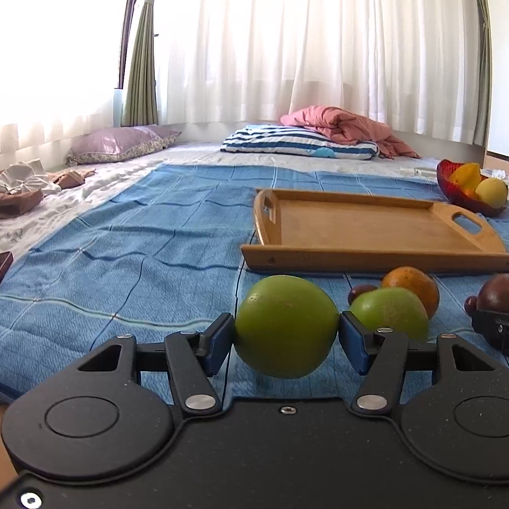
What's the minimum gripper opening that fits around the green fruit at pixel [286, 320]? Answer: 1.9 inches
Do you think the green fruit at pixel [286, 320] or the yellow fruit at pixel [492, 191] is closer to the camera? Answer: The green fruit
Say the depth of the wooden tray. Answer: 15.5 inches
